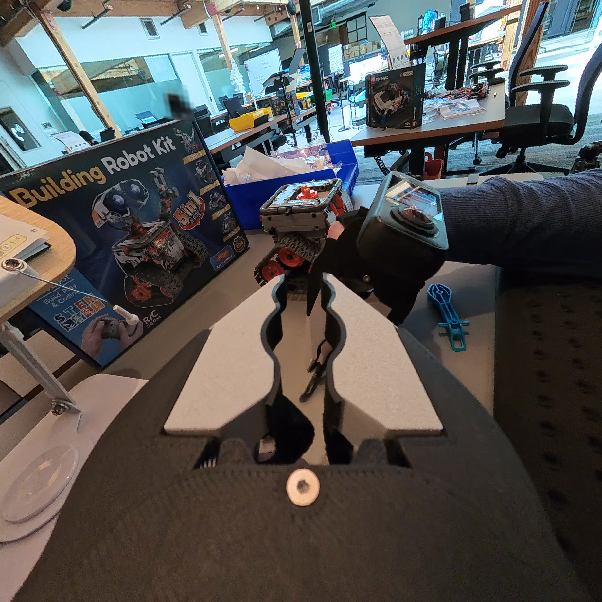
<question>So how far away from us is the spot at (0, 567) in this picture? Roughly is fine.</question>
<answer>21 cm</answer>
<question>What is the distance between the camera and the spot at (37, 490)? Roughly is fine.</question>
<answer>24 cm</answer>
<question>What depth does the camera see the spot at (81, 63) at? Roughly is fine.</question>
<answer>497 cm</answer>
<question>For this image, determine the depth of the spot at (433, 7). Roughly is fine.</question>
<answer>463 cm</answer>
<question>the depth at the spot at (308, 8)? Roughly is fine.</question>
<answer>115 cm</answer>
<question>What's the z-distance of the spot at (549, 229) from the camera? Roughly is fine.</question>
<answer>24 cm</answer>
<question>The spot at (549, 288) is how far from the camera? Roughly is fine.</question>
<answer>26 cm</answer>
<question>how far away is the spot at (549, 229) from the spot at (0, 567)
Roughly is fine.</question>
<answer>54 cm</answer>
